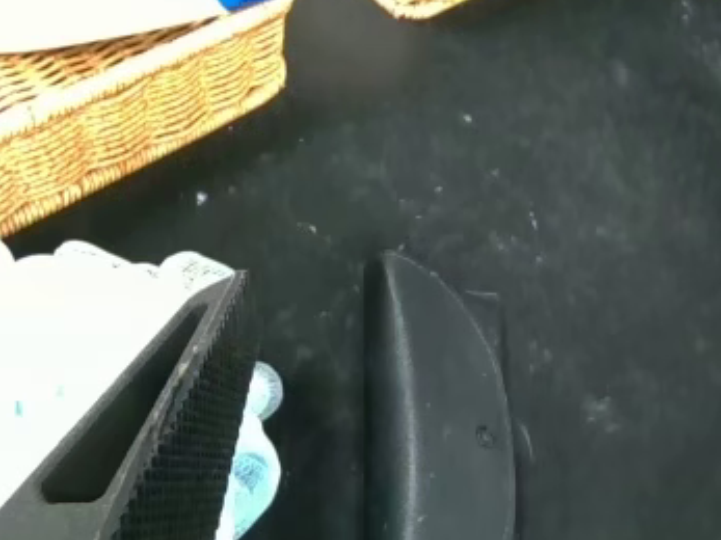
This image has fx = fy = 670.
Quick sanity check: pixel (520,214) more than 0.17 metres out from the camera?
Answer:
Yes.
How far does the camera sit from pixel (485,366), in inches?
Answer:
About 11.9 inches from the camera.
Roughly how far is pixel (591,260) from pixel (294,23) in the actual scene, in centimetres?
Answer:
About 22.2 centimetres apart.
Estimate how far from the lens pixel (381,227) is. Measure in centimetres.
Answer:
35.9 centimetres, roughly.
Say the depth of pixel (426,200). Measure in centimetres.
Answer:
The depth is 37.1 centimetres.
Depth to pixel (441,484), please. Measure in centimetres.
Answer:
Pixel (441,484) sits about 26.7 centimetres away.
